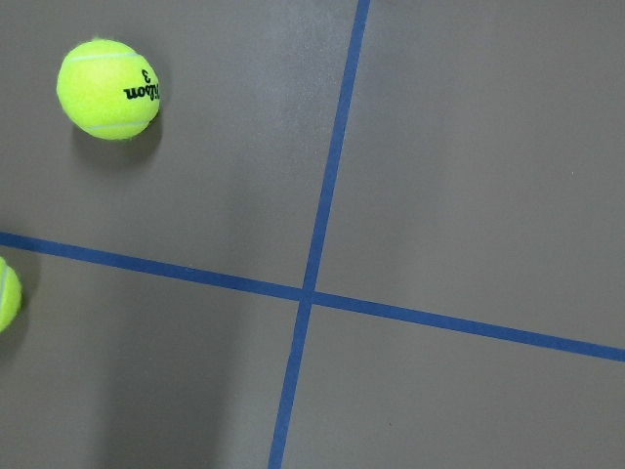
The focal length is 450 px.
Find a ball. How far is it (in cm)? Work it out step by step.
Position in the image: (107, 85)
Edges: (78, 126), (136, 53)
Size in the image = sqrt((136 - 78)**2 + (126 - 53)**2) = 93 px
Physical size ~ 6.6 cm
Depth = focal length * physical size / size in the image = 450 * 6.6 / 93 = 31.9 cm
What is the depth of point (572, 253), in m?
0.376
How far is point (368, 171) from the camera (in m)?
0.371
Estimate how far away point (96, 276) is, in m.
0.345
